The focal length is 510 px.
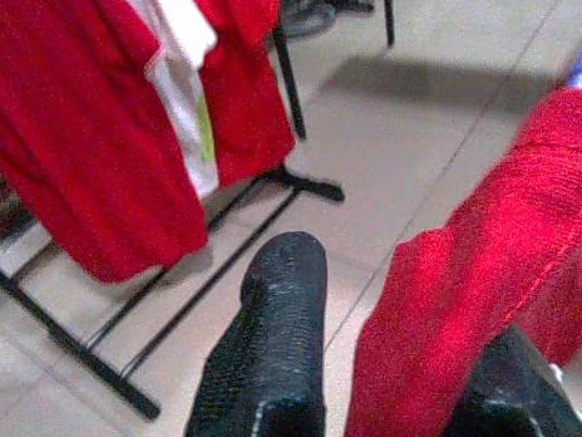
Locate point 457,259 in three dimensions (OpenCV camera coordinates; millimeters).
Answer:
(22, 6, 67)

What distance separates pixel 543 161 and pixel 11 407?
4.064 feet

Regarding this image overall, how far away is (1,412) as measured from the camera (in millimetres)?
1072

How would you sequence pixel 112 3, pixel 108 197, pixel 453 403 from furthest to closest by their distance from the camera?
pixel 108 197 > pixel 112 3 > pixel 453 403

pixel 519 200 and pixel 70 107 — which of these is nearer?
pixel 519 200

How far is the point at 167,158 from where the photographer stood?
3.065ft

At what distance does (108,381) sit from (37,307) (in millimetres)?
215

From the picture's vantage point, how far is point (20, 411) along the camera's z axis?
1064 millimetres

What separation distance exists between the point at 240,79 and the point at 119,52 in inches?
11.89

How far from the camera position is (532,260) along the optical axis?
0.206 ft

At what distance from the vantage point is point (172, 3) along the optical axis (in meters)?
0.820

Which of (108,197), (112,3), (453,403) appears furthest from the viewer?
(108,197)

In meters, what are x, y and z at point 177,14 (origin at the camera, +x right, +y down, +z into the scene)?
(-0.181, -0.326, 0.829)

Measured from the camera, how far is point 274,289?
0.243 feet

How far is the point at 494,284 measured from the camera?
2.42 inches

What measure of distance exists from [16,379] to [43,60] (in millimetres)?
704

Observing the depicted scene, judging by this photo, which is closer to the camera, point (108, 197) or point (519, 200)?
point (519, 200)

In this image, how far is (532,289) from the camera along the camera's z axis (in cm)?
6.2

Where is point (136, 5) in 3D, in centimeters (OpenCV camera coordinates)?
(-24.3, -33.5, 81.7)

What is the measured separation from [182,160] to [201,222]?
0.148 metres

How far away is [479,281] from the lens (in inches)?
2.37

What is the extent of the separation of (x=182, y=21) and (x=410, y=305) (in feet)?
2.803

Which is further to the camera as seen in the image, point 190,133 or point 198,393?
point 190,133
